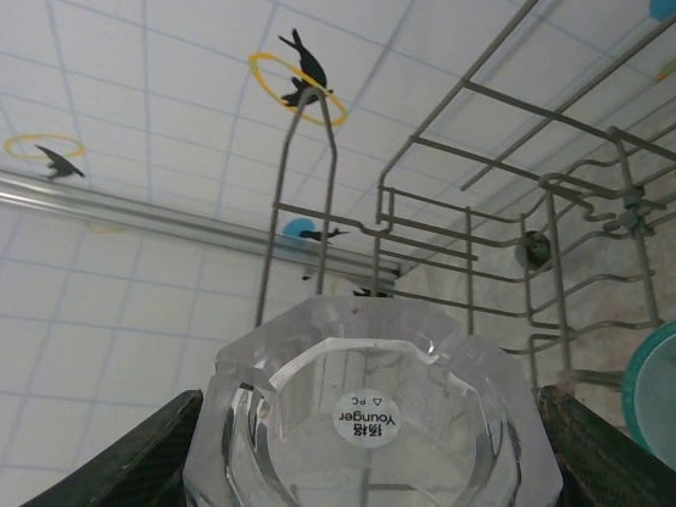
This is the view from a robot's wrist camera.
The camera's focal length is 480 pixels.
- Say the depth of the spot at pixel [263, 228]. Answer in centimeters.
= 71.0
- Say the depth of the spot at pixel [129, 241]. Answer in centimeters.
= 68.0
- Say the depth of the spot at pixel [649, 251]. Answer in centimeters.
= 30.9
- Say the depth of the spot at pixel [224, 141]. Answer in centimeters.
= 51.7
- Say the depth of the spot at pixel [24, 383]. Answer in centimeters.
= 58.9
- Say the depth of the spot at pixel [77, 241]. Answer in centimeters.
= 65.7
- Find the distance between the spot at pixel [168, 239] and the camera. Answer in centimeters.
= 69.8
